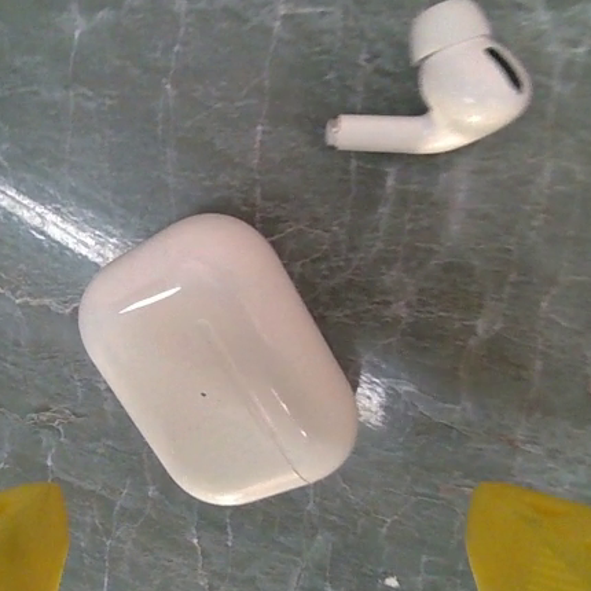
To point the jaws dead-on at the white earbud at column 476, row 87, how much should they move horizontally and vertically in the end effector's frame? Roughly is fine. Answer in a sentence. It needs 0.03m to the right and 0.07m up.
gripper pushed 0.05m where it points... still short of the white pebble-shaped charging case at column 201, row 334? No
Is the white pebble-shaped charging case at column 201, row 334 right of the gripper or left of it? Answer in a sentence. The answer is left.
Along the direction of approach, how far does the white earbud at column 476, row 87 lie ahead of the tips? Roughly is fine. Answer in a sentence. The white earbud at column 476, row 87 is 0.02m ahead.
